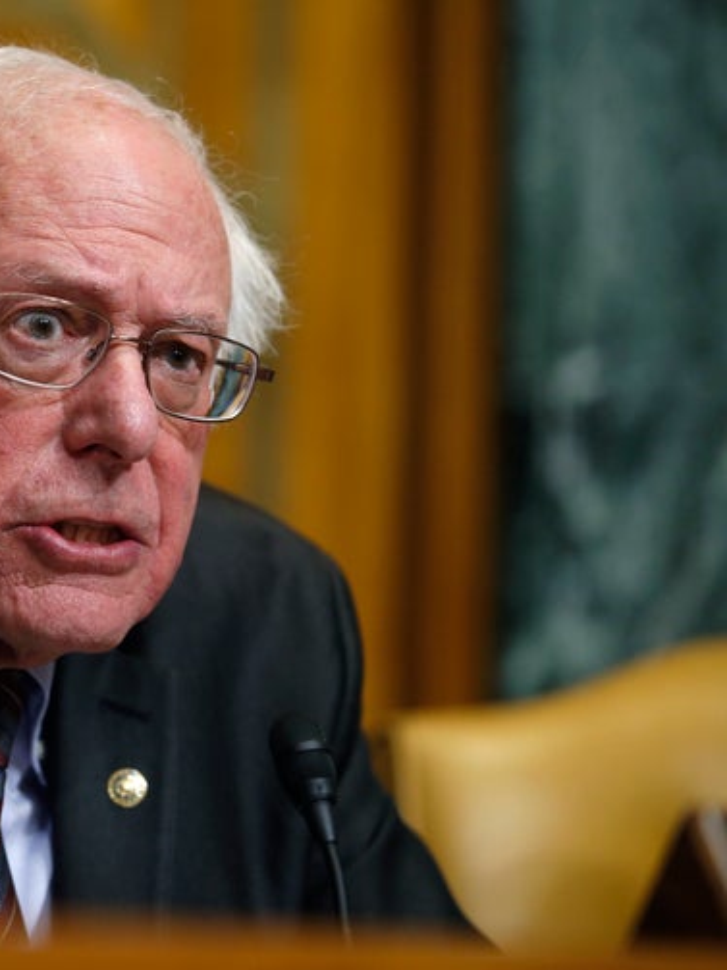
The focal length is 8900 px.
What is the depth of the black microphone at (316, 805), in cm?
328.4
